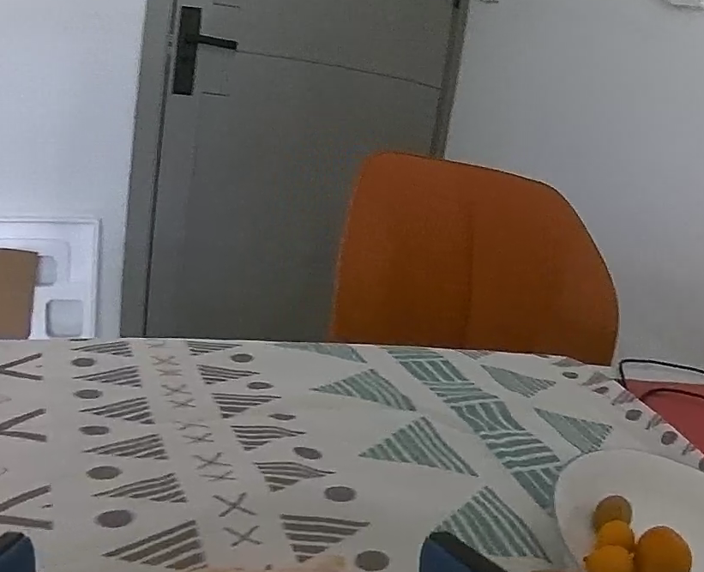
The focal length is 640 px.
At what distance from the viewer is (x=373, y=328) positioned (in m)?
0.76

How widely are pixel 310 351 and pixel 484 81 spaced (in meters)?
1.36

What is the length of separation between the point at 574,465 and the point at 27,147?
1.49 m

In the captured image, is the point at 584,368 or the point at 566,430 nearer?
the point at 566,430

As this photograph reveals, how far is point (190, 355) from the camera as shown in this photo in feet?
1.59

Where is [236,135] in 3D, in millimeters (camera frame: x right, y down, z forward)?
(-290, -397, 1625)

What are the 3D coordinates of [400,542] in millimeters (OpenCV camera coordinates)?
(29, 134, 320)

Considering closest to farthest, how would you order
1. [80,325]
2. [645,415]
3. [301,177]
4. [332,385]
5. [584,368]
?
[332,385] < [645,415] < [584,368] < [80,325] < [301,177]

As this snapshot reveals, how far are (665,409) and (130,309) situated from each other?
4.616ft

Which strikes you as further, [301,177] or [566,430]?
[301,177]

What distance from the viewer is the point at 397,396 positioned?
48.0 centimetres

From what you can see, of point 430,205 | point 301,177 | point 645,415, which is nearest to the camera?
point 645,415

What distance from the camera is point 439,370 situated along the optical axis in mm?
553

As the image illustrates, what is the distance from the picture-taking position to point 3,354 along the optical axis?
428 mm

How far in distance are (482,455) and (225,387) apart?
188mm

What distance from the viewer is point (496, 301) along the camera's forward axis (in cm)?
90.6

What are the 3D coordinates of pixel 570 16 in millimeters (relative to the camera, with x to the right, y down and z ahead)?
(530, -638, 1348)

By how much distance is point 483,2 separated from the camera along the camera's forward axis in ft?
5.48

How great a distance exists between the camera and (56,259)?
1.52 m

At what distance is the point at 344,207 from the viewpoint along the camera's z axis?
179.7 centimetres

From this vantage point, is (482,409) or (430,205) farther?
(430,205)

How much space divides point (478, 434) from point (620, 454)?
0.11m

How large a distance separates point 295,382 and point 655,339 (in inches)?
36.01
